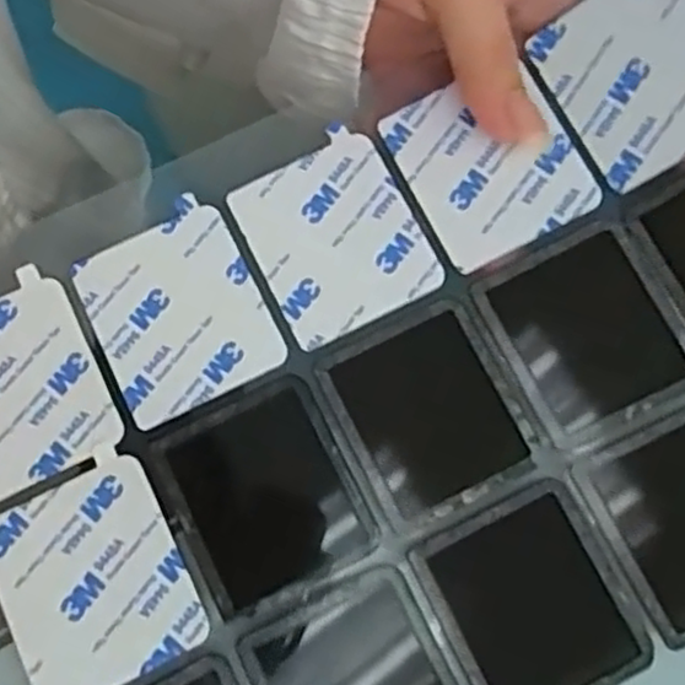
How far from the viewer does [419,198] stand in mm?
258

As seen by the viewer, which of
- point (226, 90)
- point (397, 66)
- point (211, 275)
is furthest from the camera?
point (226, 90)

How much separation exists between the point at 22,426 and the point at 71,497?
2.6cm

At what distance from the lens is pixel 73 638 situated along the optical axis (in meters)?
0.228

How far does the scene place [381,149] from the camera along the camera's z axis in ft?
0.852

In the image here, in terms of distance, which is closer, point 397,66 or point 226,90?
point 397,66

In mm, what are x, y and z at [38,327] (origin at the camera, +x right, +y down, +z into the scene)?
(-91, -5, 244)

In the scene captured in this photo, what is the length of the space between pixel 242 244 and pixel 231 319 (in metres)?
0.023

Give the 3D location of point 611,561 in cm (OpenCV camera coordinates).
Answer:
(7.4, 6.0, 24.4)

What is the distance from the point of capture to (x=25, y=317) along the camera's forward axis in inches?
9.61

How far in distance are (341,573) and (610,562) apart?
0.075 meters

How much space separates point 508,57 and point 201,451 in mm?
145

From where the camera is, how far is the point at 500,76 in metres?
0.247

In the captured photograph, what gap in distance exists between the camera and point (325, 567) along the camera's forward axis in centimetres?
23.7

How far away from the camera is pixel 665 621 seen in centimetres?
24.2

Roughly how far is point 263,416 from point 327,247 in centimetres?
5.5

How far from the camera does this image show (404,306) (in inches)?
9.91

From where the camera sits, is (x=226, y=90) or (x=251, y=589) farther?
(x=226, y=90)

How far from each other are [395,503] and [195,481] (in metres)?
0.057

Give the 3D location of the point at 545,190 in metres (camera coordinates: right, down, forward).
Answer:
(0.061, -0.047, 0.256)

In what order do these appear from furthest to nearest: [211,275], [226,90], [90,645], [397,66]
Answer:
[226,90] > [397,66] > [211,275] > [90,645]

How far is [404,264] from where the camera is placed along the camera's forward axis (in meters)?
0.254
